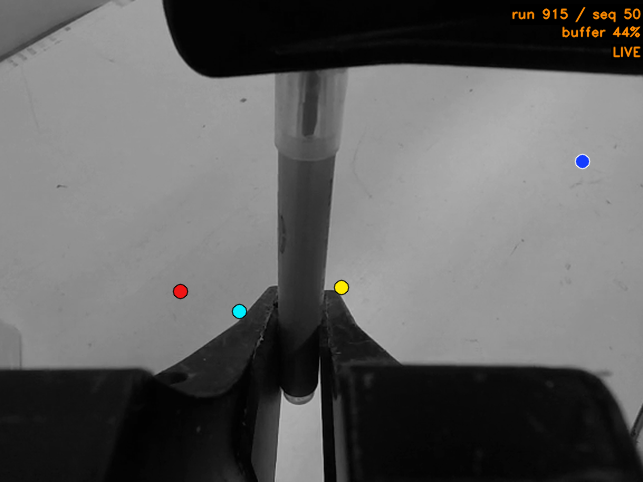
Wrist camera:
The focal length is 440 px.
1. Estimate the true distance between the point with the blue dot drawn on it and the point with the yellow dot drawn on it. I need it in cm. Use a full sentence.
A straight line from the point with the blue dot drawn on it to the point with the yellow dot drawn on it would be 31.4cm long.
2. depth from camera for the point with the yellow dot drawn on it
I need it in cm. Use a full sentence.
The camera sees the point with the yellow dot drawn on it at a depth of 39.4cm.
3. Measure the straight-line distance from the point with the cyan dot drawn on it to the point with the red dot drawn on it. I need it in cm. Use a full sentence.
The distance separating the point with the cyan dot drawn on it and the point with the red dot drawn on it is roughly 5.5cm.
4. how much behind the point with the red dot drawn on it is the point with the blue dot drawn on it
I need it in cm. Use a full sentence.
The range offset of the point with the blue dot drawn on it beyond the point with the red dot drawn on it is 10.4cm.
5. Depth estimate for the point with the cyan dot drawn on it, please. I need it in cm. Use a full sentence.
The point with the cyan dot drawn on it appears at a camera distance of 37.6cm.
